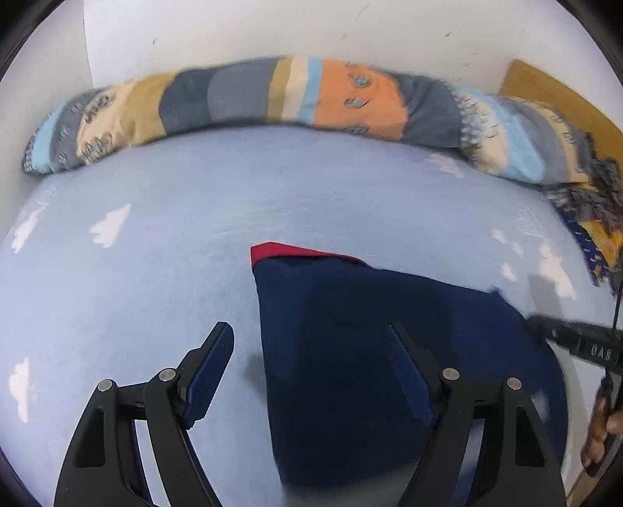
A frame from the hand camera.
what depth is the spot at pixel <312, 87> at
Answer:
Maybe 350 mm.
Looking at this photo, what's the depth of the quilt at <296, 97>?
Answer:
It's roughly 356 mm from the lens.
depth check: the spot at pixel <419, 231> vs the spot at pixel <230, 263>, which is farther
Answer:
The spot at pixel <419, 231>, I'd say.
